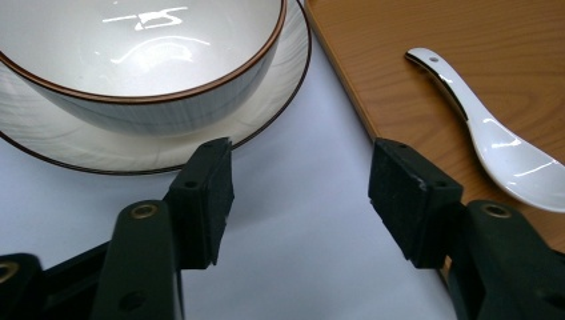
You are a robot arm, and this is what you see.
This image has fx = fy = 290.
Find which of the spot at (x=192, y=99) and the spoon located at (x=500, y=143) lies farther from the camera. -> The farther one is the spoon located at (x=500, y=143).
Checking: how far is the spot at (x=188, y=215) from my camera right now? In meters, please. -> Close to 0.072 m.
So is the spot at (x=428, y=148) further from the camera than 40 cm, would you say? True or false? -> False.
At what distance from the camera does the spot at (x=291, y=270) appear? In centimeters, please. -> Estimated at 13.0 cm.
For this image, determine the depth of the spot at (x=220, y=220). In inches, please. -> 3.3 in from the camera.
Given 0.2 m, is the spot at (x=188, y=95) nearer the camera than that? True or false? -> True.
